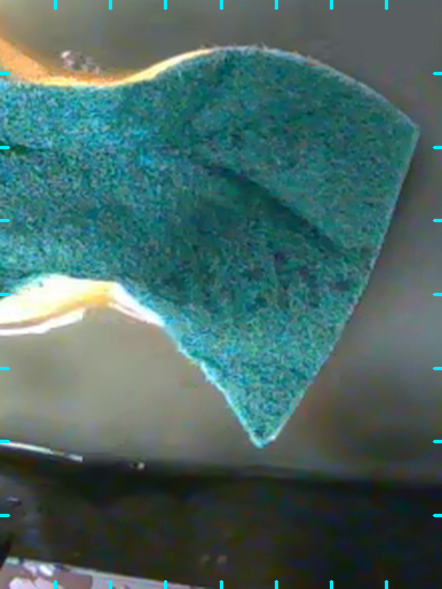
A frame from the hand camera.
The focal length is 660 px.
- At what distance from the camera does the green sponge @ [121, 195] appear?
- 12.6 cm.
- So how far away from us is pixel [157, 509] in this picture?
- 15.0 cm.
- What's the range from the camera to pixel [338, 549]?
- 13.6 cm.
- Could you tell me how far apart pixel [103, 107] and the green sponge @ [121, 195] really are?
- 1.8 cm.
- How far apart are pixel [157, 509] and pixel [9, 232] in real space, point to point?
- 6.9 cm.
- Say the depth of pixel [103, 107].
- 12.4 cm.
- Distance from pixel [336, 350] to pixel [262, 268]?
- 3.9 cm.
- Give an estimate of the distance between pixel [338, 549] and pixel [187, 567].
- 3.0 cm.
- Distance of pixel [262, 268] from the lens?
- 12.3 cm.
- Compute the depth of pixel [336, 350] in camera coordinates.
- 15.3 cm.
